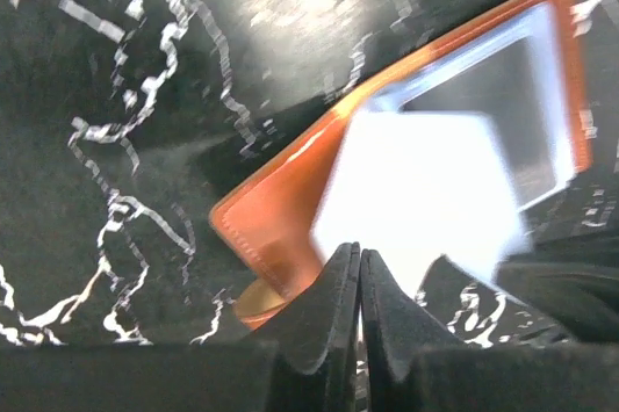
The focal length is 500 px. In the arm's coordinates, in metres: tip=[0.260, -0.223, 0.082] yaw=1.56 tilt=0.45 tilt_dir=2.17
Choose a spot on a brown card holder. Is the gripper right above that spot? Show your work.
Brown card holder: pixel (264, 215)
Going straight down, the gripper lands at: (304, 162)
Offset right in the picture ≈ -0.018 m
Offset up in the picture ≈ -0.020 m
Picture right, in the arm's axes = (cos(yaw), sin(yaw)) = (cos(1.56), sin(1.56)) = (0.011, 1.000)
Picture up, in the arm's axes = (-sin(yaw), cos(yaw)) = (-1.000, 0.011)
Move = offset right × picture right + offset up × picture up = -0.018 × (0.011, 1.000) + (-0.020) × (-1.000, 0.011) = (0.020, -0.018) m
Target = tip + move = (0.260, -0.223) + (0.020, -0.018) = (0.280, -0.241) m
Distance to move = √(0.020² + (-0.018)²) = 0.027 m
Lined up (within 0.02 m)? 0.027 ≥ 0.02, so no
